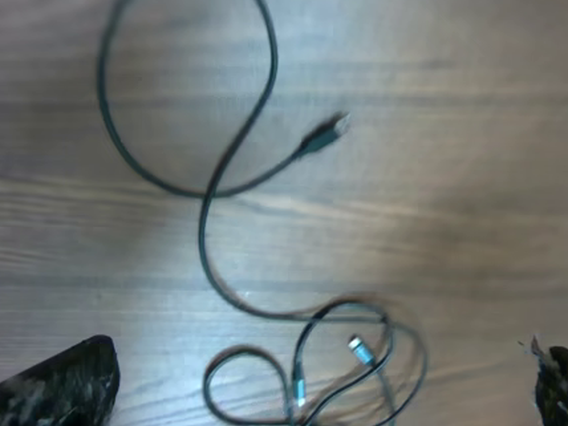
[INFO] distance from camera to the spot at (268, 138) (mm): 323
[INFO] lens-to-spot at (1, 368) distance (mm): 341
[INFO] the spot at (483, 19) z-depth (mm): 322
